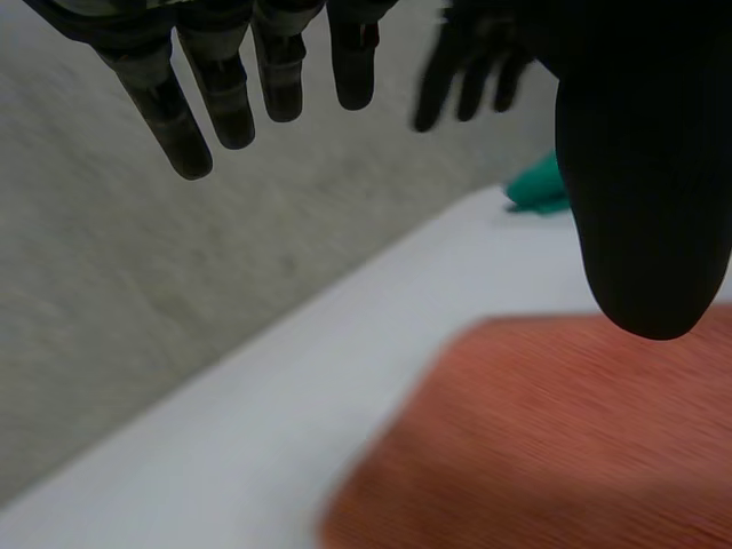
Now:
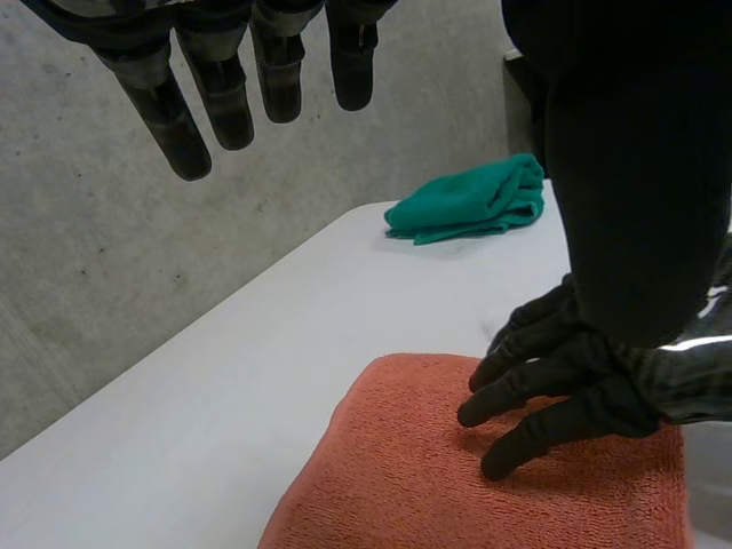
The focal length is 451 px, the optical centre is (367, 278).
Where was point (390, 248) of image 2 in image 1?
[509, 223]
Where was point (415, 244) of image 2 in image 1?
[538, 215]
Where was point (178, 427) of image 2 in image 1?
[270, 402]
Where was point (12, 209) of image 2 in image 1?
[139, 192]
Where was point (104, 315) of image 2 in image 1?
[217, 295]
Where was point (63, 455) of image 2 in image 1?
[170, 424]
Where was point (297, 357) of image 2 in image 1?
[398, 334]
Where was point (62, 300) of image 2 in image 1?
[179, 278]
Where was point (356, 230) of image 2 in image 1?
[473, 213]
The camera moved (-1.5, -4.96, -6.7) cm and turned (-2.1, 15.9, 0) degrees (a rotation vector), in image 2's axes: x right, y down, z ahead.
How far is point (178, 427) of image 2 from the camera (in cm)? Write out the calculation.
In image 1: (270, 402)
Lens distortion: small
Corrected for the turn = (270, 402) rotated by (2.1, -15.9, 0) degrees = (129, 397)
Parallax in x = 129 - 178 = -49 px
Pixels from centre = 129 - 367 = -238 px
Depth = (focal length * move right - pixels from centre * move ahead) / parallax = (451 * (-1.5) - (-238) * (-6.7)) / (-49) = (-676.5 - 1594.6) / (-49) = -2271.1 / (-49) = 46.3 cm
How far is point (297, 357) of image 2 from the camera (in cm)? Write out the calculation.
In image 1: (398, 334)
Lens distortion: small
Corrected for the turn = (398, 334) rotated by (2.1, -15.9, 0) degrees = (272, 318)
Parallax in y = 318 - 357 = -39 px
Pixels from centre = 318 - 278 = 40 px
Depth = (focal length * move down - pixels from centre * move ahead) / parallax = (451 * (-4.96) - 40 * (-6.7)) / (-39) = (-2236.96 - (-268)) / (-39) = -1968.96 / (-39) = 50.5 cm
